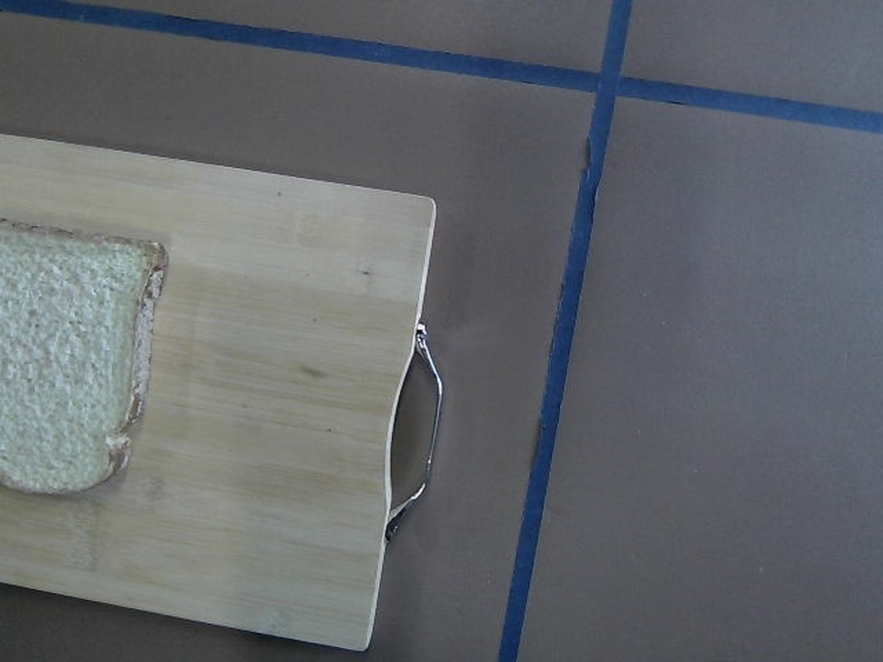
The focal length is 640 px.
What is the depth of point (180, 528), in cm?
35.2
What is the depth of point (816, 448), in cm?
33.9
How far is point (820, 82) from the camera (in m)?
0.33
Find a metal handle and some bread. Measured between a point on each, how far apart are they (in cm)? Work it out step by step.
Metal handle: at (421, 345), depth: about 34.6 cm
Bread: at (77, 293), depth: about 33.4 cm
Offset across the image: about 18.2 cm
Depth offset = 34.6 - 33.4 = 1.2 cm
Total distance = sqrt(offset across the image^2 + depth offset^2) = sqrt(18.2^2 + 1.2^2) = 18.2 cm
